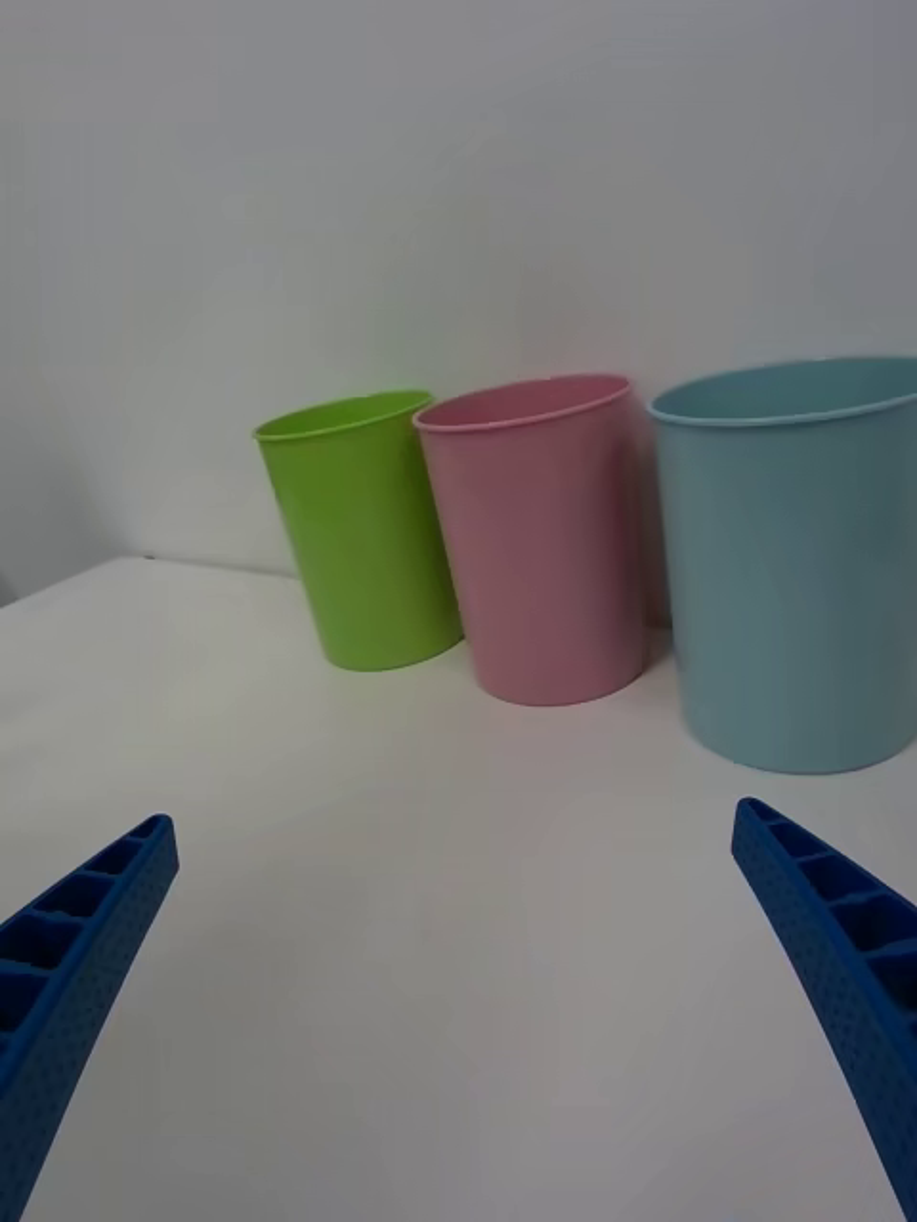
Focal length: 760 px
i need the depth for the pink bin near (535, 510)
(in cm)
roughly 51.0 centimetres

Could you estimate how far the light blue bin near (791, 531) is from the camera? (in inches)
roughly 15.6 inches

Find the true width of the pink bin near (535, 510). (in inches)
roughly 5.5 inches

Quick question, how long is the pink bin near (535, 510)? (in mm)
roughly 265 millimetres

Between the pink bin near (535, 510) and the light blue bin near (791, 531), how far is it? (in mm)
roughly 170 millimetres

